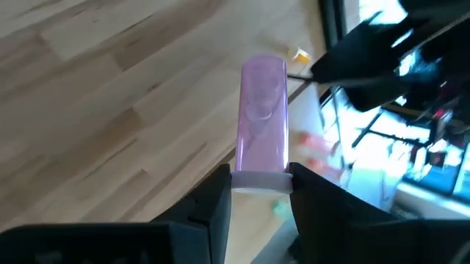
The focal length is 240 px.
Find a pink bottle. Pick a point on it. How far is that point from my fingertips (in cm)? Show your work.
Where the fingertips would meet: at (262, 172), depth ≈ 10.9 cm
Pink bottle: at (260, 176), depth ≈ 9.4 cm
Forward = object depth - fingertip depth = 9.4 - 10.9 = -1.5 cm
Right of the fingertips ≈ -0.2 cm
Down from the fingertips ≈ -0.1 cm
Total distance = √(forward² + right² + down²) = √((-1.5)² + (-0.2)² + (-0.1)²) = 1.5 cm
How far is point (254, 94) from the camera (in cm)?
11.9
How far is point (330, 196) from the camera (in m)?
0.073
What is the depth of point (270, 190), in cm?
9.2
